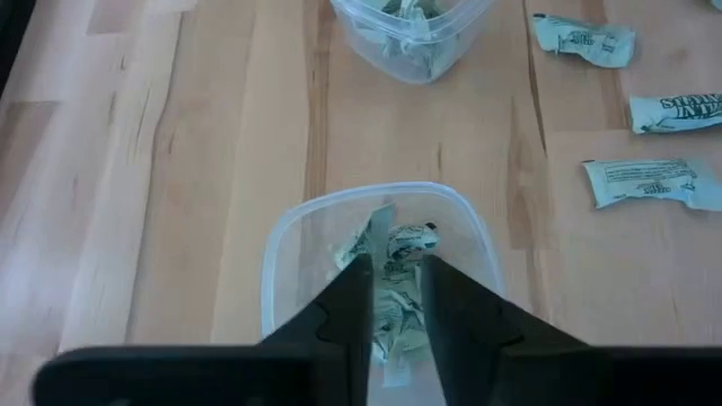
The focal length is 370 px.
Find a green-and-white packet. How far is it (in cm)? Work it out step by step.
Location: (602, 43)
Opposite edges: (536, 34), (634, 50)
Span in pixels = sqrt((634 - 536)^2 + (50 - 34)^2) = 99 px
True span ≈ 5.2 cm
Depth = focal length * true span / span in pixels = 370 * 5.2 / 99 = 19.4 cm
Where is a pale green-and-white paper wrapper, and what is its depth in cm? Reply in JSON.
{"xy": [678, 179], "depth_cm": 17.1}
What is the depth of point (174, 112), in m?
0.233
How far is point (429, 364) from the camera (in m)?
0.166
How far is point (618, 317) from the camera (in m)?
0.165
